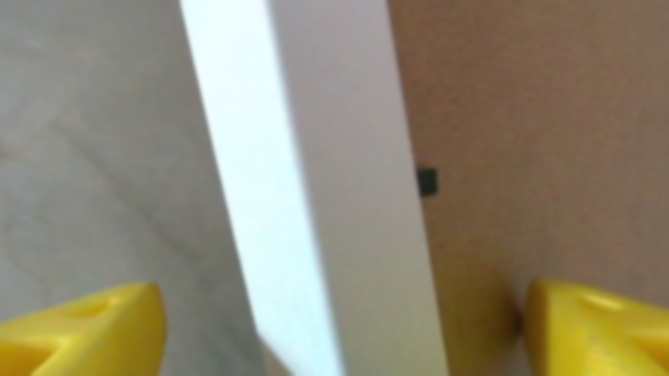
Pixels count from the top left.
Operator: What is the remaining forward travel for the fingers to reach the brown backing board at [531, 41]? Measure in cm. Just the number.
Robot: 3
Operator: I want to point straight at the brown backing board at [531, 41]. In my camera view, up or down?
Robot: up
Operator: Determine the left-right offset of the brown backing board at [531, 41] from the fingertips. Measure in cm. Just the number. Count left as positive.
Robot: -4
